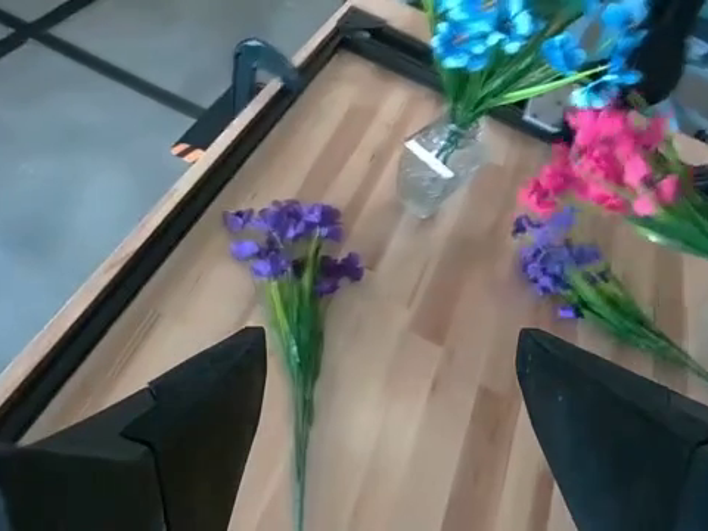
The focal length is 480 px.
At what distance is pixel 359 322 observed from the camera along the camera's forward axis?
0.462 m

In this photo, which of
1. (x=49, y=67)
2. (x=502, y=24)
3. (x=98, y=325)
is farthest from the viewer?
(x=49, y=67)

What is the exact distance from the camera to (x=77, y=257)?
52.23 inches

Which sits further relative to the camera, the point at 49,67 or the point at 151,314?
the point at 49,67

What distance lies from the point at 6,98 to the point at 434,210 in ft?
5.537

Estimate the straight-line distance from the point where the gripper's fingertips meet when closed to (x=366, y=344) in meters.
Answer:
0.347

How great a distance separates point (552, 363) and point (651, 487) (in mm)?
27

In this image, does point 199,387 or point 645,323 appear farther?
point 645,323

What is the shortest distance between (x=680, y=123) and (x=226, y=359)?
2709 millimetres

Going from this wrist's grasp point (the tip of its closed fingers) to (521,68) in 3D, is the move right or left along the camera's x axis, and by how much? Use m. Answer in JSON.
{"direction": "right", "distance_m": 0.116}

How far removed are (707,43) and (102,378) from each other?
2.214 m

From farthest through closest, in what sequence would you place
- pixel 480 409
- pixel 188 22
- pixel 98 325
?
pixel 188 22
pixel 480 409
pixel 98 325

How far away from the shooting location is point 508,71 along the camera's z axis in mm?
365

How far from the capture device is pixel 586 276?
1.713ft

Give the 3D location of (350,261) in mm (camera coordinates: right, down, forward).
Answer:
(-4, -4, 476)

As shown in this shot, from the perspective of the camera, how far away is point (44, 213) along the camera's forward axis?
1.378 meters

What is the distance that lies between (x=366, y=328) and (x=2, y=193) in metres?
1.410

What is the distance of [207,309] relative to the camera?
1.424ft

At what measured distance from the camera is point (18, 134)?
1.505m

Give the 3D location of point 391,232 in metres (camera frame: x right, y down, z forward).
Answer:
(0.042, -0.037, 0.530)

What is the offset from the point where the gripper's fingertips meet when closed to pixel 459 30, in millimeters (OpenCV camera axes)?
(62, -181, 217)

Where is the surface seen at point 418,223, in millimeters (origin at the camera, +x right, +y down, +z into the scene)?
(73, -48, 546)

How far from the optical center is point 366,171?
57.1cm

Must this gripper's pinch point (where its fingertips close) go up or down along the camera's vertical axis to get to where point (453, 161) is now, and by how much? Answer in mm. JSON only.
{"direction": "up", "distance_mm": 125}

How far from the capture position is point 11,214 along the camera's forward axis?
4.434ft

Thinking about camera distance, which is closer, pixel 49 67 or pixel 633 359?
pixel 633 359

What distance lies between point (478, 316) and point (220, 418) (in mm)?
447
